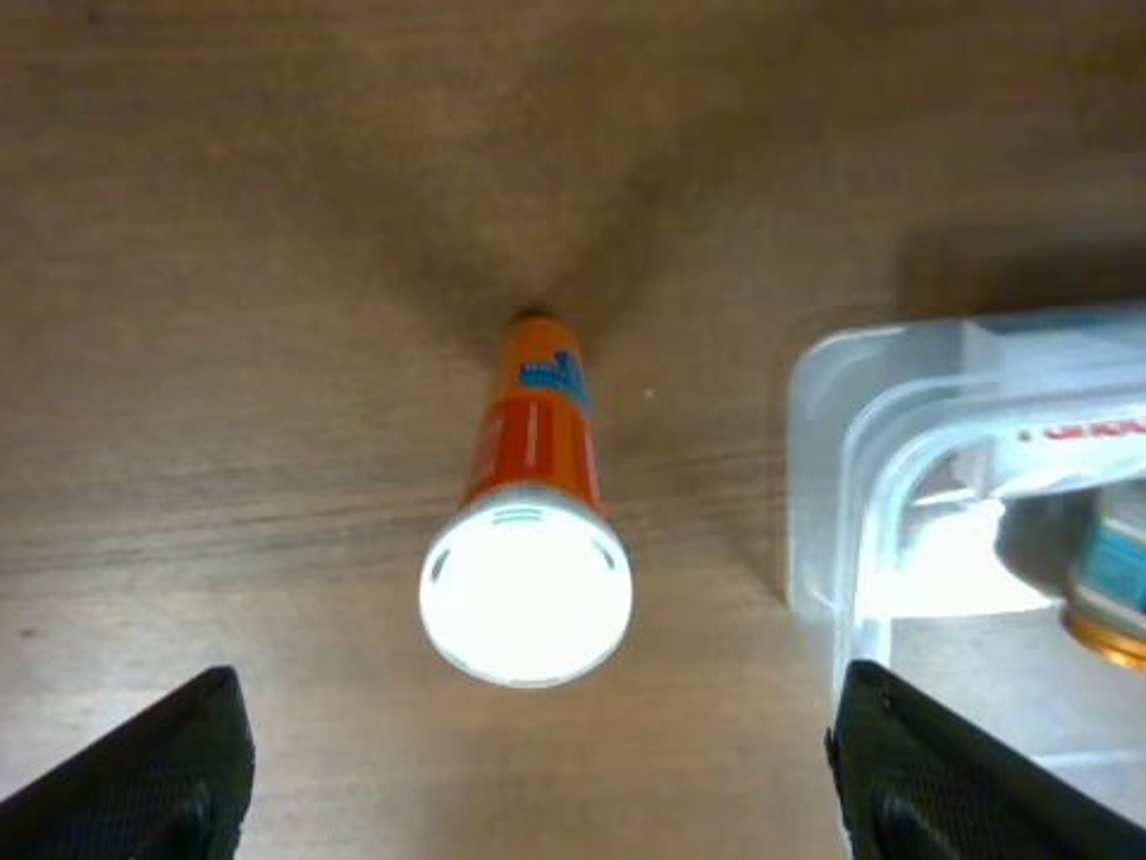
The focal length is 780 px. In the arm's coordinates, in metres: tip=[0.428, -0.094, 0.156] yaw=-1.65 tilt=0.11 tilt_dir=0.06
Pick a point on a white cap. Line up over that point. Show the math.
White cap: at (528, 574)
Going straight down, the gripper lands at: (546, 573)
Error right in the picture ≈ -0.003 m
Error up in the picture ≈ 0.000 m
Picture right, in the arm's axes = (cos(yaw), sin(yaw)) = (cos(-1.65), sin(-1.65)) = (-0.079, -0.997)
Picture up, in the arm's axes = (-sin(yaw), cos(yaw)) = (0.997, -0.079)
Move = error right × picture right + error up × picture up = -0.003 × (-0.079, -0.997) + 0.000 × (0.997, -0.079) = (0.000, 0.003) m
New position = tip + move = (0.428, -0.094) + (0.000, 0.003) = (0.428, -0.091) m
Distance to move = √(0.000² + 0.003²) = 0.003 m
Lined up to begin with (within 0.02 m)? 0.003 < 0.02, so yes
